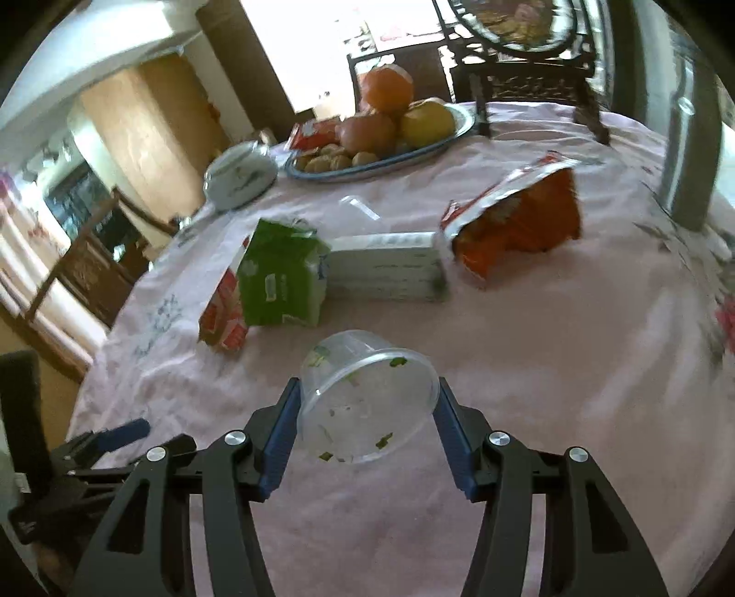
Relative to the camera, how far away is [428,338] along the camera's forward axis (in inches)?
6.55

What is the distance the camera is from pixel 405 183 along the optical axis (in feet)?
0.94

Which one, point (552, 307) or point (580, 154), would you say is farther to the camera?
point (580, 154)

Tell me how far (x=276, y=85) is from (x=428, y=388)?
7.978ft

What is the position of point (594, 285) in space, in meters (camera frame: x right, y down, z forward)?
(0.150, -0.018, 0.144)

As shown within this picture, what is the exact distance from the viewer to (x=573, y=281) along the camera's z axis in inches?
5.98

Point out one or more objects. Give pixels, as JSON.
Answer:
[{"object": "clear plastic cup", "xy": [367, 397]}]

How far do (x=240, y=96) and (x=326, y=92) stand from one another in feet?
2.85

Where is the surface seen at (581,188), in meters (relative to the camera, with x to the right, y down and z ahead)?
(0.217, -0.127, 0.207)

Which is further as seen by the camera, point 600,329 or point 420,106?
point 420,106

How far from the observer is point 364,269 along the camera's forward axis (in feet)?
0.57

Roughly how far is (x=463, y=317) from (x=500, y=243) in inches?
2.08

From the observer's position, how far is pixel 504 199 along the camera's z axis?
143mm

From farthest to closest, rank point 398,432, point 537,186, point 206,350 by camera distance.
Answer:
1. point 206,350
2. point 537,186
3. point 398,432

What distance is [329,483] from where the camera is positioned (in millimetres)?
130

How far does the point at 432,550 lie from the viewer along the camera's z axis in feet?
0.31

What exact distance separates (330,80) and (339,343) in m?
3.28

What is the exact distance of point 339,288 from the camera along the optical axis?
19.6cm
